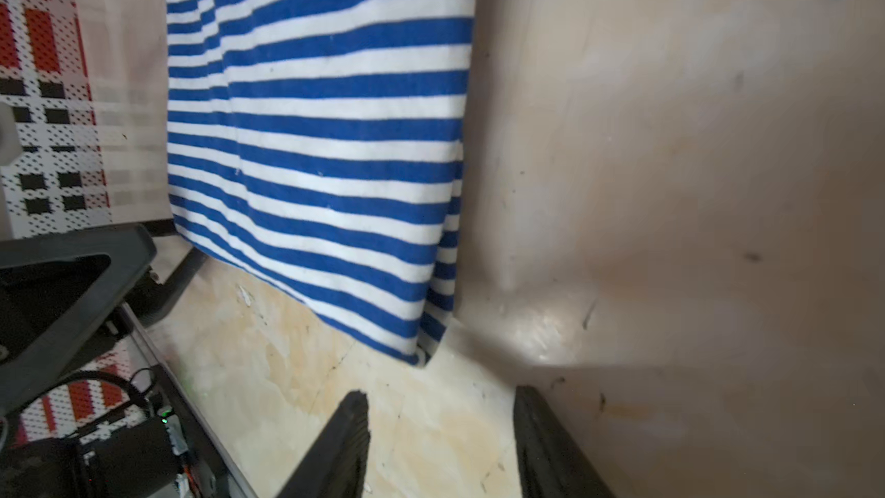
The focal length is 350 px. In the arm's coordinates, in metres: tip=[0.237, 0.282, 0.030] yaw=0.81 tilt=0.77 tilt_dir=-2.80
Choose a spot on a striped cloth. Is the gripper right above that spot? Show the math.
Striped cloth: at (318, 14)
Where the gripper would land: (473, 386)
Offset right in the picture ~ -0.031 m
Offset up in the picture ~ 0.100 m
Picture right, in the arm's axes = (cos(yaw), sin(yaw)) = (cos(0.81), sin(0.81)) = (0.689, 0.724)
Picture up, in the arm's axes = (-sin(yaw), cos(yaw)) = (-0.724, 0.689)
Move = offset right * picture right + offset up * picture up = -0.031 * (0.689, 0.724) + 0.100 * (-0.724, 0.689) = (-0.094, 0.046) m
Goal = tip + move = (0.237, 0.282) + (-0.094, 0.046) = (0.143, 0.328) m
Length of the move = sqrt((-0.094)**2 + 0.046**2) = 0.105 m
Lined up (within 0.02 m)? 0.105 >= 0.02, so no
